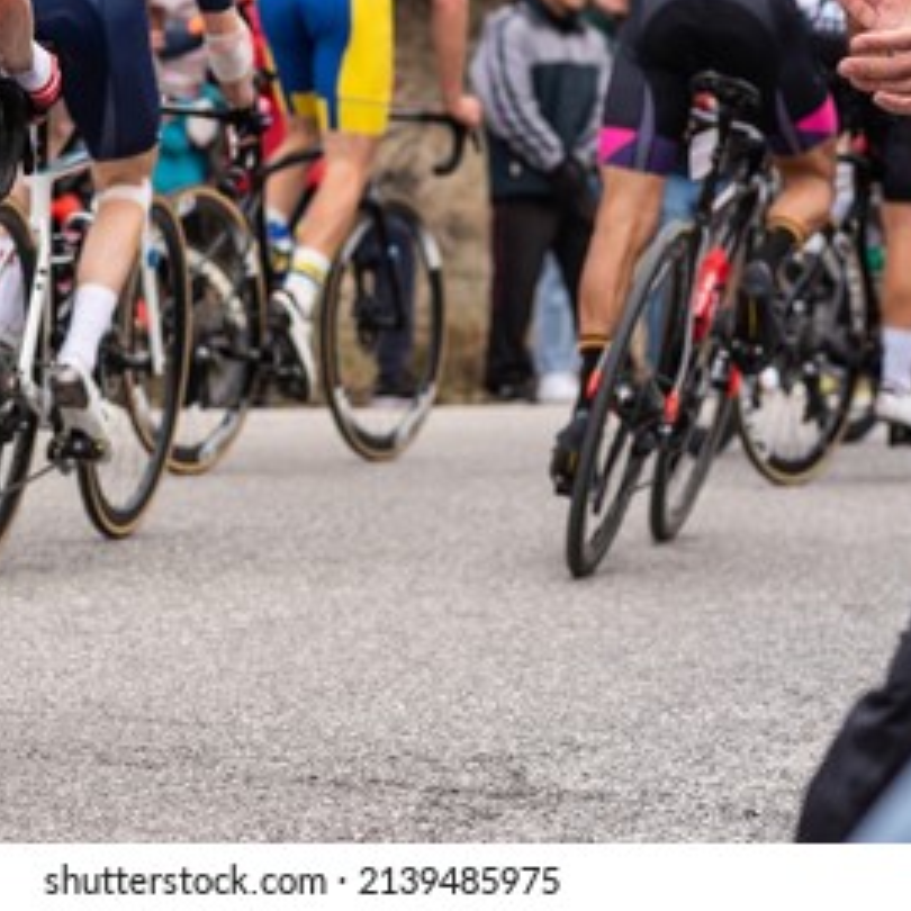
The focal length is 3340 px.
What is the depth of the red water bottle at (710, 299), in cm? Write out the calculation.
Edge pixels: (721, 246), (696, 340)
True size ≈ 24.8 cm
Size in the image = √((721 - 696)² + (340 - 246)²) = 97 px
Depth = focal length · true size / size in the image = 3340 · 24.8 / 97 = 853.9 cm
